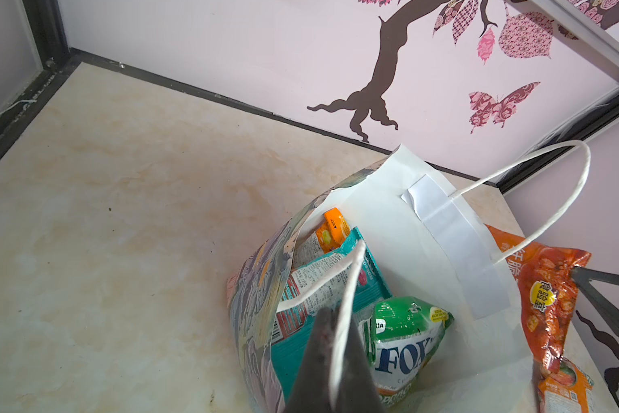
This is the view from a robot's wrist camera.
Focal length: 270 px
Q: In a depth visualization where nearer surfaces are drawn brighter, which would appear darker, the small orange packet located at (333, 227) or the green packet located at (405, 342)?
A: The small orange packet.
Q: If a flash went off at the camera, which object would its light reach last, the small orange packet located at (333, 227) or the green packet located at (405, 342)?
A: The small orange packet.
